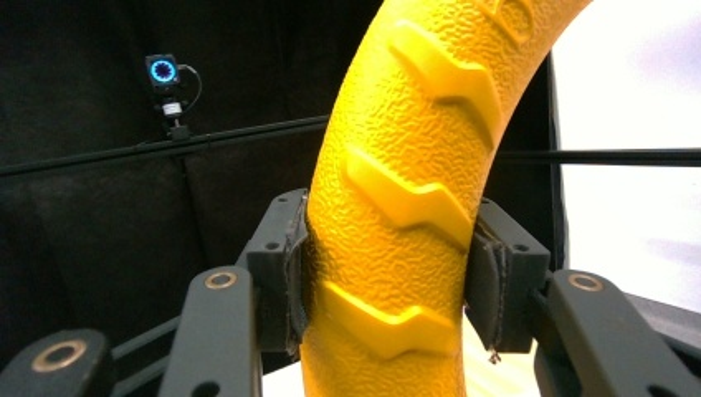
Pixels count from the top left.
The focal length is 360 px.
How far is the spot at pixel [455, 169] from where the picture was taken? Answer: 75 millimeters
please estimate depth for the spot at pixel [235, 164] Answer: 1144 millimeters
How far off is the spot at pixel [667, 129] from whoever took this picture? Answer: 1271 millimeters
What distance is the spot at pixel [233, 38] from the camera at? Answer: 1084 millimeters
